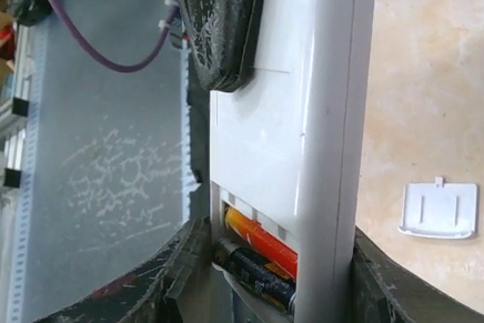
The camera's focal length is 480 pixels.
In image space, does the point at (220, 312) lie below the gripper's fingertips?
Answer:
yes
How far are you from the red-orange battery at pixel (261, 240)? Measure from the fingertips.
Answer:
27 mm
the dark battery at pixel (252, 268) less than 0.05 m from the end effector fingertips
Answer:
yes
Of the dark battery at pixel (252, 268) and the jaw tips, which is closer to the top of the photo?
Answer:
the jaw tips
